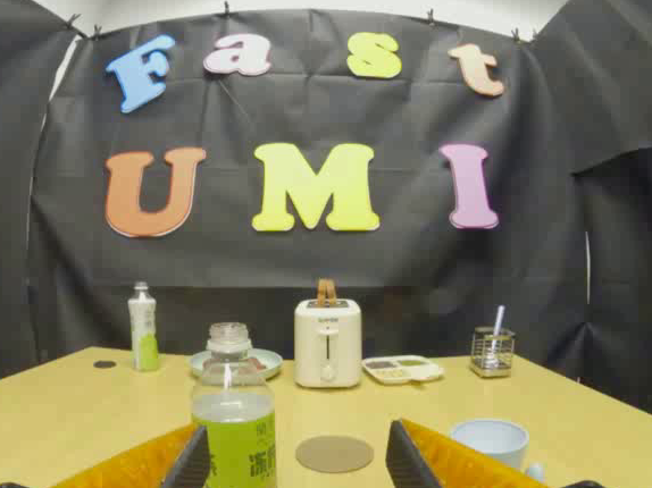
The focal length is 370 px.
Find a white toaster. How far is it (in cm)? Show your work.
Pixel: (325, 324)
Opposite edges: (294, 343), (361, 343)
Apparent size = 361 - 294 = 67 px
Actual size ≈ 12.3 cm
Distance = focal length * actual size / apparent size = 370 * 12.3 / 67 = 67.9 cm
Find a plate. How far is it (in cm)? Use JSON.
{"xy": [270, 360], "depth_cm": 80.4}
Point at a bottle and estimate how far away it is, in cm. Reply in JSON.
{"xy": [230, 394], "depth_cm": 22.7}
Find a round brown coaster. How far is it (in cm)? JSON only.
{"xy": [331, 454], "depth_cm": 38.2}
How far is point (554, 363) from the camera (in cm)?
90.2
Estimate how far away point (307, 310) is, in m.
0.67
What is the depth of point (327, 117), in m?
0.89
